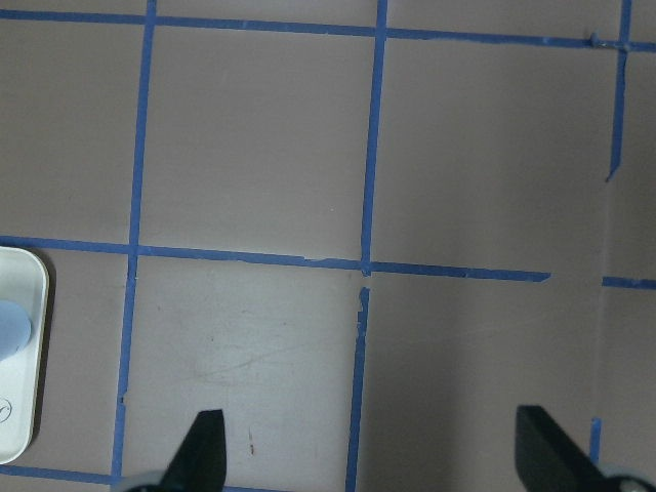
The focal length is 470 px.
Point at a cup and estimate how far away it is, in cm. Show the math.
Position in the image: (14, 320)
Edges: (15, 303), (15, 353)
Span in the image = 353 - 303 = 50 px
Actual span ≈ 5.0 cm
Distance = focal length × actual span / span in the image = 470 × 5.0 / 50 = 47.0 cm
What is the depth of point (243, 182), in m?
0.49
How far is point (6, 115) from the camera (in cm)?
49.9
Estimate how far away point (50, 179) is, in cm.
49.6
